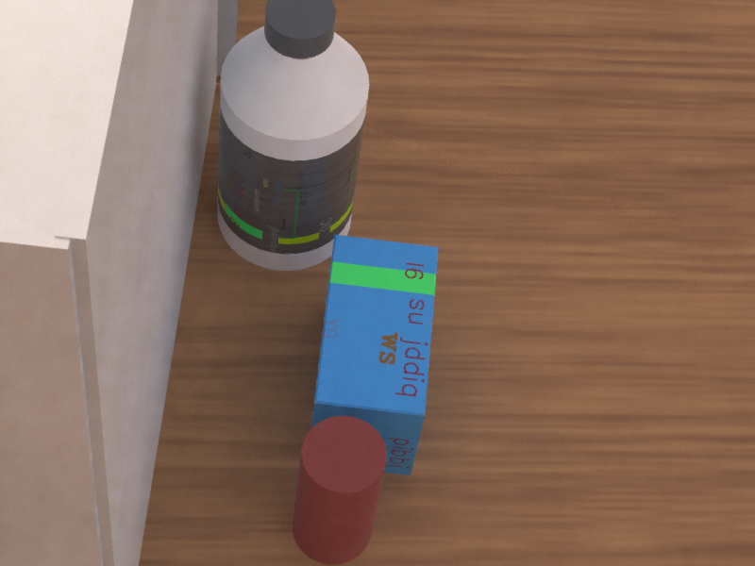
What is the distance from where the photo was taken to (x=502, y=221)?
89.9 centimetres

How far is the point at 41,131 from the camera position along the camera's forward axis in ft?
1.651

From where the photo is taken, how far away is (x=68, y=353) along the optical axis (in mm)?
532

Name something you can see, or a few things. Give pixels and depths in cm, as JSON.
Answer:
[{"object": "bottle", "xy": [290, 137], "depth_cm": 78.1}]

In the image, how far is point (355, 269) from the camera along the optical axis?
805mm

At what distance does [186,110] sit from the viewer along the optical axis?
2.504ft

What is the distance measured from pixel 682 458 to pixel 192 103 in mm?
280

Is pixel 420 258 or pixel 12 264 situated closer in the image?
pixel 12 264

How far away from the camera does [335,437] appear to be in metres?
0.743

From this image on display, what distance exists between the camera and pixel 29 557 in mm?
664

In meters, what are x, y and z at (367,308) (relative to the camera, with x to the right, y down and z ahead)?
(-0.004, 0.011, 0.795)

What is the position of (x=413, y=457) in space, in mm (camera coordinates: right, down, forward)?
(16, 78, 804)

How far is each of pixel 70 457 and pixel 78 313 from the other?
0.088 metres

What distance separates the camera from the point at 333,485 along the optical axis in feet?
2.400

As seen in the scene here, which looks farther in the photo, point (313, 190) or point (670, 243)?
point (670, 243)

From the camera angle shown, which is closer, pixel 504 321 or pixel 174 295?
pixel 174 295

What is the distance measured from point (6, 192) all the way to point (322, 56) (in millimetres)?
299

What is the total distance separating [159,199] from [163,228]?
0.107 feet
